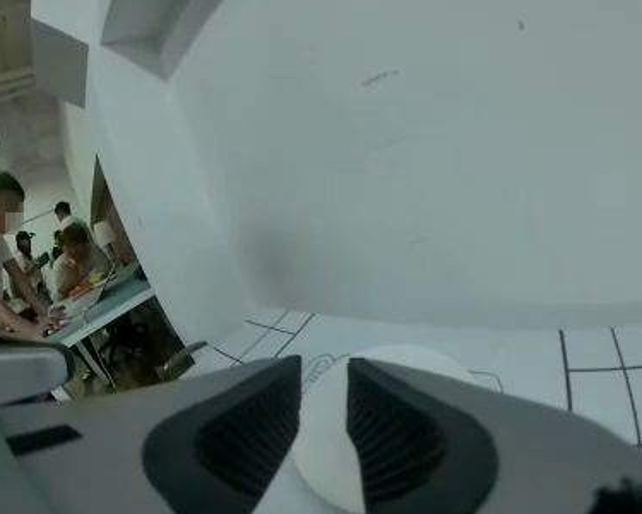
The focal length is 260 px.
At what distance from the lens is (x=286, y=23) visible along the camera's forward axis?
294 millimetres

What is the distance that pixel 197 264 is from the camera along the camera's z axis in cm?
66.6

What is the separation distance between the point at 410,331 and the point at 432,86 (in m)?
0.279

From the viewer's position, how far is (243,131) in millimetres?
457

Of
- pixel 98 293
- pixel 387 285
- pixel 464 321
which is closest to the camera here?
pixel 464 321

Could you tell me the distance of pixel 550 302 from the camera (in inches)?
10.50

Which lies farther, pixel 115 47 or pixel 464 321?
pixel 115 47

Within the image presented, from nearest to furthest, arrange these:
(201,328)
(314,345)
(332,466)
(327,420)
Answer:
(332,466)
(327,420)
(314,345)
(201,328)

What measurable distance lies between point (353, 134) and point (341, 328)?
262mm

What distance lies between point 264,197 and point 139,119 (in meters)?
0.415

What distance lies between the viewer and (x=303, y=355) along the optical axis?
306 mm

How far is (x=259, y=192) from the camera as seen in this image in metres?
0.515

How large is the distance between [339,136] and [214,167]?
36.9 cm

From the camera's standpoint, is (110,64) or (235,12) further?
(110,64)

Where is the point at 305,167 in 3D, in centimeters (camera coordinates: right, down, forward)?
(-2.6, -14.8, 40.9)

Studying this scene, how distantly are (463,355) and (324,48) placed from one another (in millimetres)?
405

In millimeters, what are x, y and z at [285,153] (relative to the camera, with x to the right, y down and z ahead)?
(-63, -178, 421)

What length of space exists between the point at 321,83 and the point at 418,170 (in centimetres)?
18.6

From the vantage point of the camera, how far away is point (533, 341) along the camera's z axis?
0.663ft

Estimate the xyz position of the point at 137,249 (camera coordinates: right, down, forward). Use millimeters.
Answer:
(-617, -14, 773)

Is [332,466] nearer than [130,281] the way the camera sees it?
Yes

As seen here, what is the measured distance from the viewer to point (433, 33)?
8.12 inches

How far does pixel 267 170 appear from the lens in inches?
18.40
